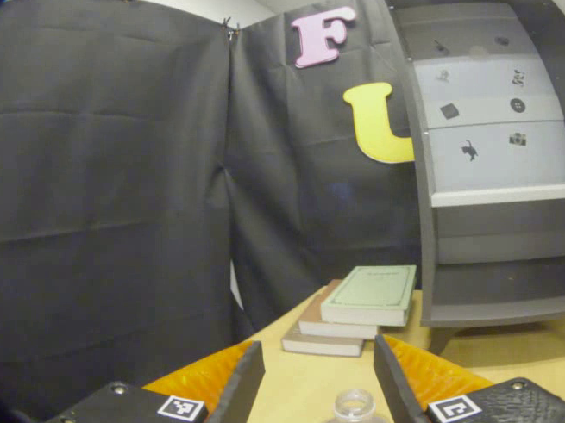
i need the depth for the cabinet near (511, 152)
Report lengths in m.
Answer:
0.477 m
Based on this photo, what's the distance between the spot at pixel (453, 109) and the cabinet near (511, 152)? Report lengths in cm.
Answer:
19.1 cm
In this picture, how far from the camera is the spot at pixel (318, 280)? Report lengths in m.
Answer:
1.025 m
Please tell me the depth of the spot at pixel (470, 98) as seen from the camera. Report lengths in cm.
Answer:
51.4 cm
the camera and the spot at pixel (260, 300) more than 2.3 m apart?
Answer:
no
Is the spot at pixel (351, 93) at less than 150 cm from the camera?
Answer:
yes
